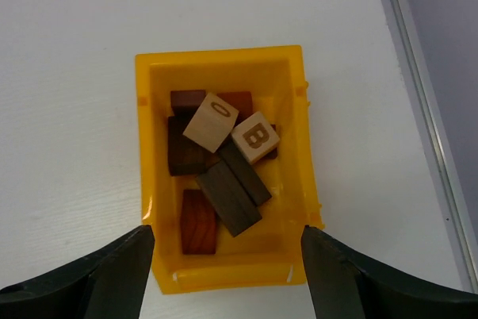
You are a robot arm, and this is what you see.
Prompt: Would the test x > width / 2 evaluate to true for the yellow bin located at [151, 159]?
Response: No

Prompt: Does dragging the yellow bin located at [151, 159] rightward take it away from the middle of the image?
Response: No

